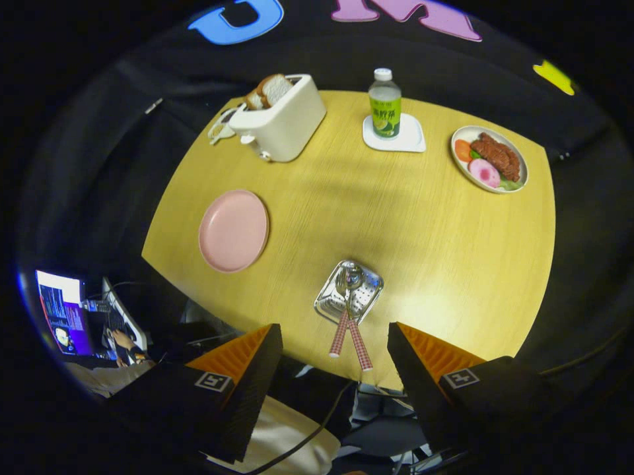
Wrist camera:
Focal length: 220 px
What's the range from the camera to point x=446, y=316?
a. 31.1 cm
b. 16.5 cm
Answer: a
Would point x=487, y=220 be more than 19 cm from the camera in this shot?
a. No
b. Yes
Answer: b
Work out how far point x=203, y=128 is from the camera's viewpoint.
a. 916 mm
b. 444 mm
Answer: a
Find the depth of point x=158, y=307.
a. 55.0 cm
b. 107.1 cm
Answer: b
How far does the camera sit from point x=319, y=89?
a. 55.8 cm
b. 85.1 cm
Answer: a
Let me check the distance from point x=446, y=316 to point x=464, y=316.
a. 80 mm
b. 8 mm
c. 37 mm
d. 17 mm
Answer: c
